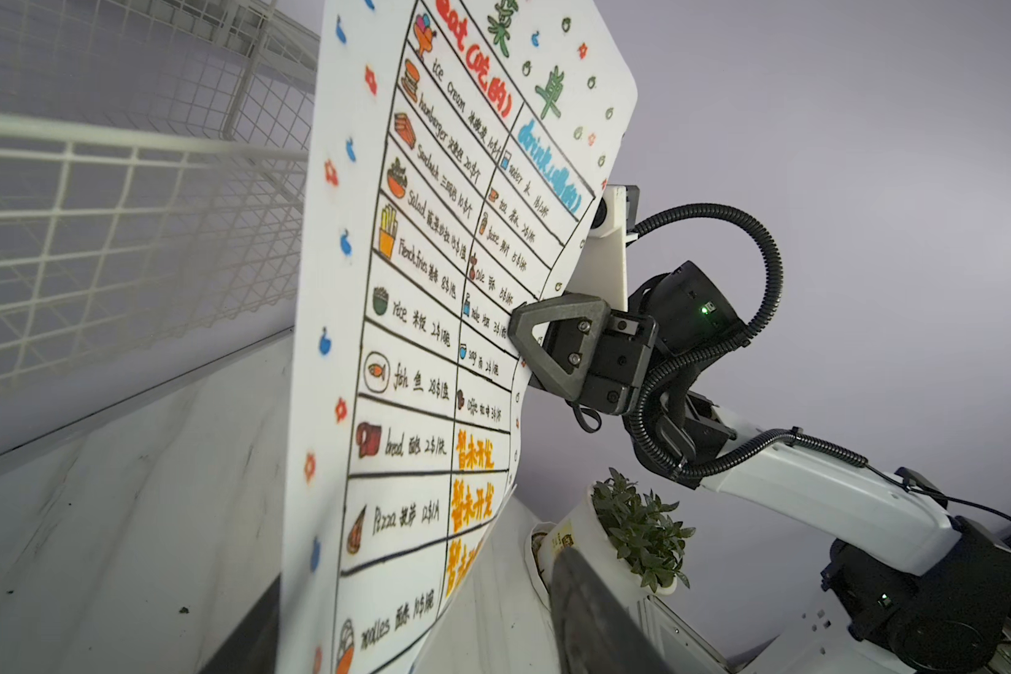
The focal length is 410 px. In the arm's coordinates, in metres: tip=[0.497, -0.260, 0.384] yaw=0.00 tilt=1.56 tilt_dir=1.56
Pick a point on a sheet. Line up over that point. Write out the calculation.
Sheet: at (475, 92)
Going straight down, the gripper lands at: (344, 673)
Gap right in the image ≈ -0.042 m (measured parallel to the ground, though from here the point appears right of the landing spot)
Gap up in the image ≈ 0.115 m
Image right, in the arm's axes = (cos(yaw), sin(yaw)) = (cos(0.00), sin(0.00)) = (1.000, 0.000)
Image up, in the arm's axes = (-sin(yaw), cos(yaw)) = (0.000, 1.000)
Move = gap right × image right + gap up × image up = -0.042 × (1.000, 0.000) + 0.115 × (0.000, 1.000) = (-0.042, 0.115) m
Target = tip + move = (0.497, -0.260) + (-0.042, 0.115) = (0.455, -0.145) m
Distance to move = √((-0.042)² + 0.115²) = 0.122 m
Lined up already (within 0.02 m)? 0.122 ≥ 0.02, so no
